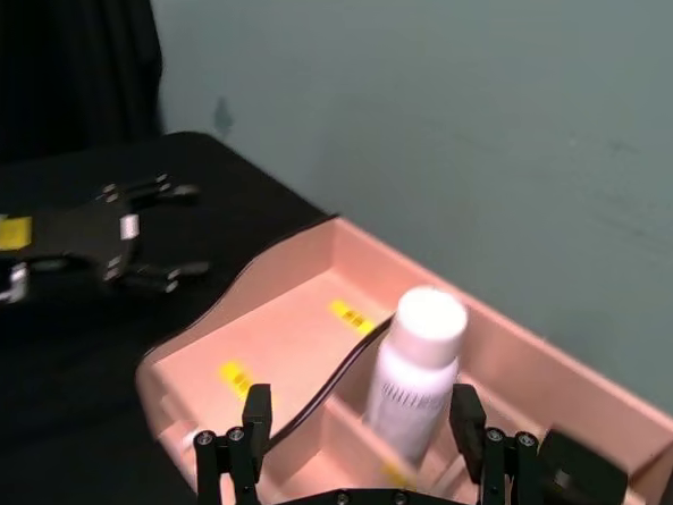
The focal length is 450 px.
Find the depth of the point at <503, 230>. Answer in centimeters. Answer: The point at <503, 230> is at a depth of 45.0 cm.
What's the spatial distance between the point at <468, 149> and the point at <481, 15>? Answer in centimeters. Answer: The real-world distance between the point at <468, 149> and the point at <481, 15> is approximately 12.0 cm.
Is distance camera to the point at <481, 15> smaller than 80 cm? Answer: Yes.
